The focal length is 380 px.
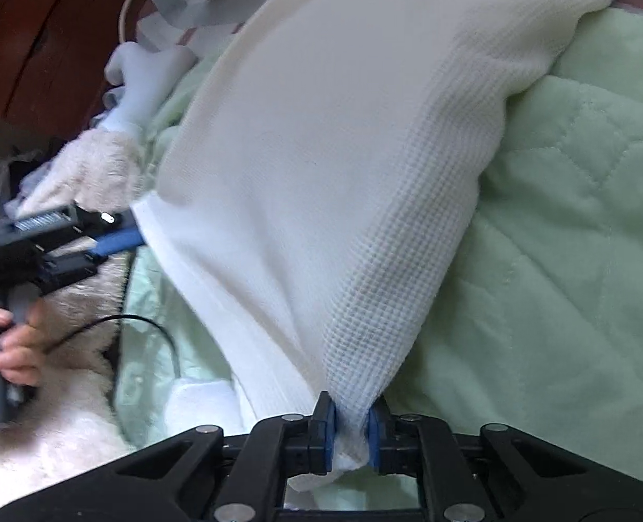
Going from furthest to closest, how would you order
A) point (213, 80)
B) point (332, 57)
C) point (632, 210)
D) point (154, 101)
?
1. point (154, 101)
2. point (213, 80)
3. point (332, 57)
4. point (632, 210)

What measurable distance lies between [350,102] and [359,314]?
93mm

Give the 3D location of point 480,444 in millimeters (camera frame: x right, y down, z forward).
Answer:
(39, 44, 82)

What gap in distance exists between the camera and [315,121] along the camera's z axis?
167 millimetres

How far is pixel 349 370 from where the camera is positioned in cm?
11.8

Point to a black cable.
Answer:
(127, 317)

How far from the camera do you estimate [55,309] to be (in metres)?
0.327

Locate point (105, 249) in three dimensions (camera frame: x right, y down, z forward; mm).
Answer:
(-169, -14, 273)

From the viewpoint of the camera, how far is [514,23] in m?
0.122

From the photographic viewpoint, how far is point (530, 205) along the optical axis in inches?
5.27

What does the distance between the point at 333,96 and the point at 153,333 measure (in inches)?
10.26

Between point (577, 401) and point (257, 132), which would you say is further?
point (257, 132)

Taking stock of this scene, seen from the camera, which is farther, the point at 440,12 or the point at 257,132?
the point at 257,132

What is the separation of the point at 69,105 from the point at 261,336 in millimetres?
759

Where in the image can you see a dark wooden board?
(26, 30)

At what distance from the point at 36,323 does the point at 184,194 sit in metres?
0.157

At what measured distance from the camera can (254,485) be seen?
0.204 feet

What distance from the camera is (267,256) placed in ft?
0.618

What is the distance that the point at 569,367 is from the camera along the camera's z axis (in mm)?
110
